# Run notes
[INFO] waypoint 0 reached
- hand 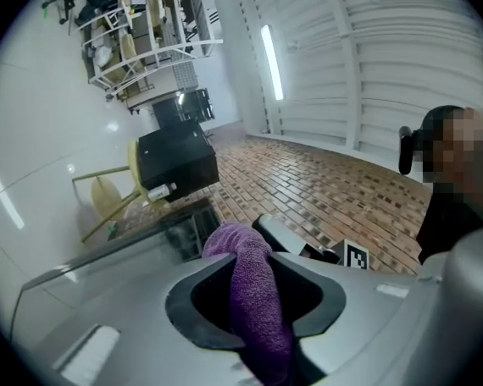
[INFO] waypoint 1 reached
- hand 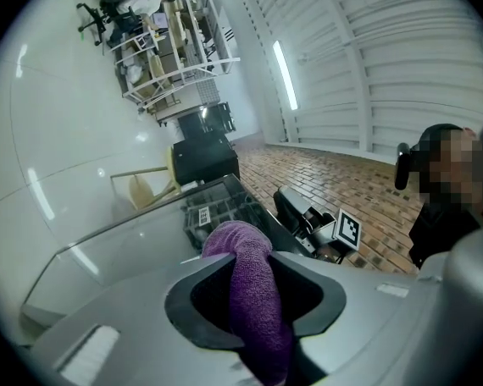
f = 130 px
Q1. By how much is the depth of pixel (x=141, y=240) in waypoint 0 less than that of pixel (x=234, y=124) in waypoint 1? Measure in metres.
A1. 3.57 m

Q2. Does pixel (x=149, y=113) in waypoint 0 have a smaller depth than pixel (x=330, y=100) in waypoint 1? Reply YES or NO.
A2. NO

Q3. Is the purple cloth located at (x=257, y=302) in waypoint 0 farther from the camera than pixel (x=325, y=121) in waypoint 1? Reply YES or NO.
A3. NO

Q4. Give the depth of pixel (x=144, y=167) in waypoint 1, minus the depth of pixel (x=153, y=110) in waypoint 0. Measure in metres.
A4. -1.39 m

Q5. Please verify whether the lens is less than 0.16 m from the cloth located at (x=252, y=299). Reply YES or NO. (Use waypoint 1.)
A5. YES

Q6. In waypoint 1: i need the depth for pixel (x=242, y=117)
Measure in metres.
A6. 3.68 m

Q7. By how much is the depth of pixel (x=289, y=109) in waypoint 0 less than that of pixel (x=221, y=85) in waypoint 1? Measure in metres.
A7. 1.01 m

